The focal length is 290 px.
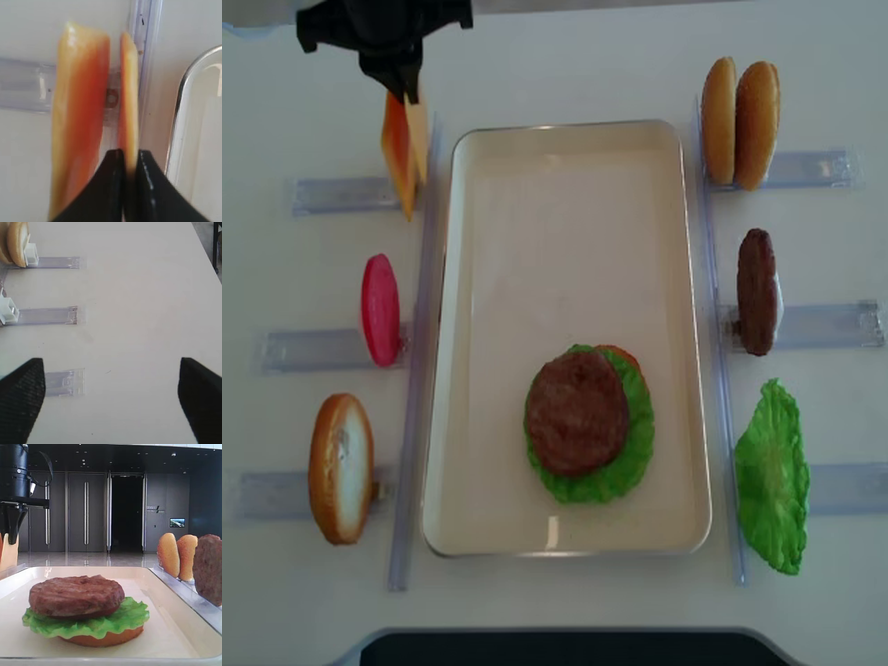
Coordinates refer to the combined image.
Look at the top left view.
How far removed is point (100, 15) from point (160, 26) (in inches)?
1.53

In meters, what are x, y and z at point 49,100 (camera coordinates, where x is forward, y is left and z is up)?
(0.205, 0.042, 0.008)

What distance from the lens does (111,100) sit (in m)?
0.193

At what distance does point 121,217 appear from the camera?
0.103 metres

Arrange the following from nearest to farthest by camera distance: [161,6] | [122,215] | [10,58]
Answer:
1. [122,215]
2. [161,6]
3. [10,58]

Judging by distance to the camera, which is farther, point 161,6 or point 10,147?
point 10,147

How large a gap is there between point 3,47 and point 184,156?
0.469 ft

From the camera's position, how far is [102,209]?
0.253ft

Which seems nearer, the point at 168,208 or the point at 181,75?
the point at 168,208

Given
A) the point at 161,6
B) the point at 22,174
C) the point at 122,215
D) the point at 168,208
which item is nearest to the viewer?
the point at 168,208

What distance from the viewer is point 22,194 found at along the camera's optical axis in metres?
0.228

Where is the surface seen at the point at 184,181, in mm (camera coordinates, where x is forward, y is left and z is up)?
(210, -52, -50)

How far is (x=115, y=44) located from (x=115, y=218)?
132mm

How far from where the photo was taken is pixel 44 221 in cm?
23.3

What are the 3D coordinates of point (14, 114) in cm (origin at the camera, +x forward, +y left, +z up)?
(21.2, 6.7, -0.2)

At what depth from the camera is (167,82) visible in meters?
0.192

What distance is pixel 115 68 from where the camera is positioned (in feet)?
0.619

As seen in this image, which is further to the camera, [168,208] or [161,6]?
[161,6]

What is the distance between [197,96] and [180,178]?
0.061 m

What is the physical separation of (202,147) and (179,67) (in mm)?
58

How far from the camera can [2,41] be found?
19.8 cm

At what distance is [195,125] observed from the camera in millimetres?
197

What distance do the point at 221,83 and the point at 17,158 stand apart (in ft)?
0.497
